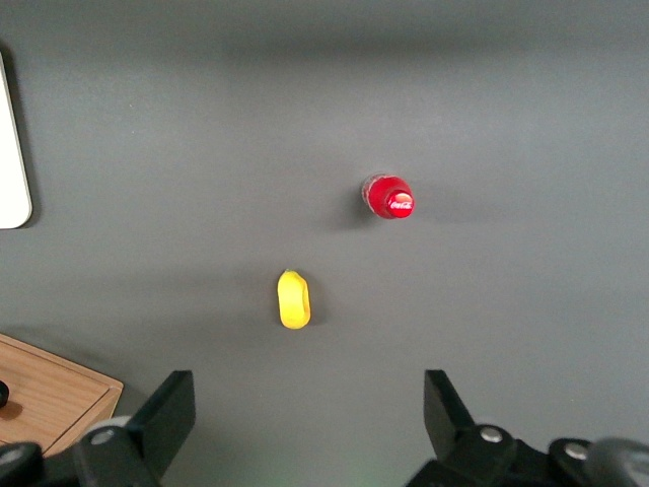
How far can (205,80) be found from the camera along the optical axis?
1.757ft

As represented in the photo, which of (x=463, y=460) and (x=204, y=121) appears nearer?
(x=463, y=460)

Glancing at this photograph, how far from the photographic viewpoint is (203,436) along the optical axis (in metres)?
0.662

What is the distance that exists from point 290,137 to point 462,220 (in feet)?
0.905

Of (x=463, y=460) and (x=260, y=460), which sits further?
(x=260, y=460)

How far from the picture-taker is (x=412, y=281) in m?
0.608

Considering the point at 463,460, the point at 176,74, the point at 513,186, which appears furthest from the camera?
the point at 513,186

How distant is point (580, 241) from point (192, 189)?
57.4 centimetres

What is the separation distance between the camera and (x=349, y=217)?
0.583 m

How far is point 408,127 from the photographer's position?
1.831ft

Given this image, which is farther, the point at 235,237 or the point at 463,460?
the point at 235,237

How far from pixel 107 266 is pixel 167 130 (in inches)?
8.54

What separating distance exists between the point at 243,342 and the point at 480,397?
39.5 centimetres

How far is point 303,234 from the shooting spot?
585 mm

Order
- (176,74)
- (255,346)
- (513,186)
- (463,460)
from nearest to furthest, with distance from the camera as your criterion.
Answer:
1. (463,460)
2. (176,74)
3. (513,186)
4. (255,346)

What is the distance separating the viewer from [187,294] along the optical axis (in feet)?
1.968

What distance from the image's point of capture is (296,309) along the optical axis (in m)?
0.556

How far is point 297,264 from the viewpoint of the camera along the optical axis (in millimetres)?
594

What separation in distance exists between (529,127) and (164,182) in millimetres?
515

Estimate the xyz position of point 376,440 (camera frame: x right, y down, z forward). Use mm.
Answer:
(76, 330, 666)

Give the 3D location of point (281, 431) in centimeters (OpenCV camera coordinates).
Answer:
(-8.0, 31.0, 65.5)

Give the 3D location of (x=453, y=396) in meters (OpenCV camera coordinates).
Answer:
(0.037, 0.047, 0.122)

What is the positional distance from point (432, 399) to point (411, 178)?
0.482m
